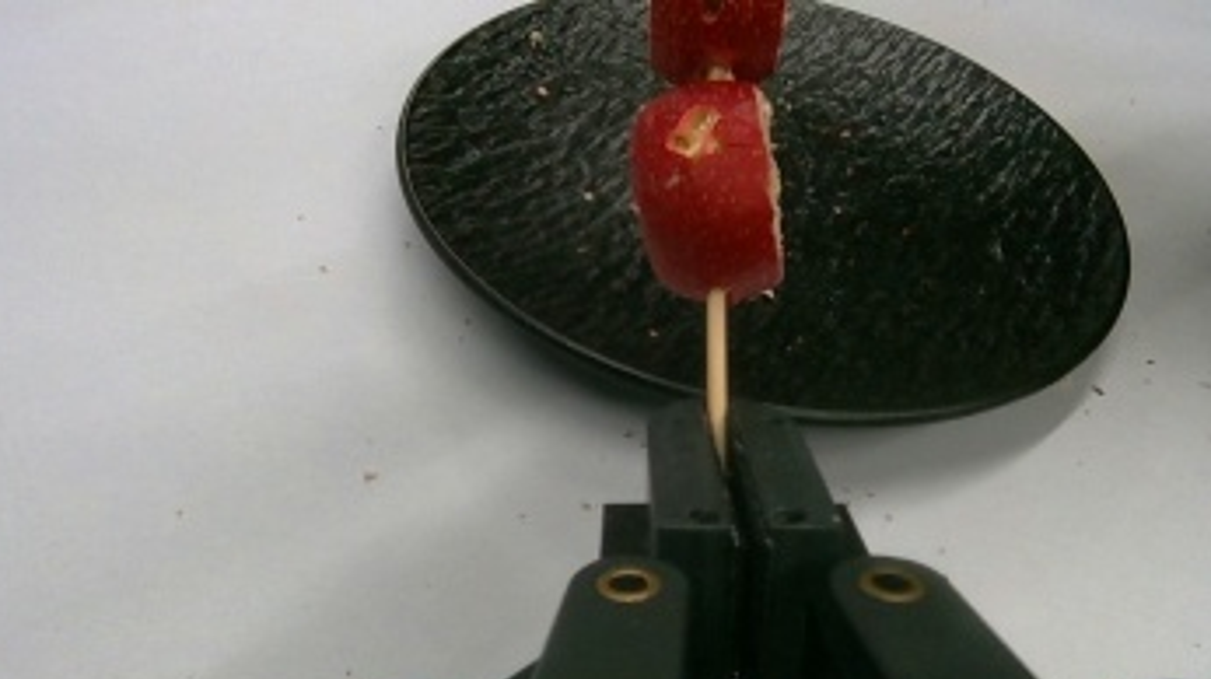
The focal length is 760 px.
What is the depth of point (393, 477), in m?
0.164
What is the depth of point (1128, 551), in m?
0.172
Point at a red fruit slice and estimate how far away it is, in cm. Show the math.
Pixel: (705, 183)
Edge pixels: (695, 86), (717, 284)
Size in pixels = sqrt((717 - 695)**2 + (284 - 86)**2) = 199 px
Real size ~ 2.2 cm
Distance = focal length * real size / size in pixels = 760 * 2.2 / 199 = 8.4 cm
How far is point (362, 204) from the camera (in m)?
0.220
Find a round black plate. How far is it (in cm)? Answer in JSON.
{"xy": [953, 288], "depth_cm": 20.5}
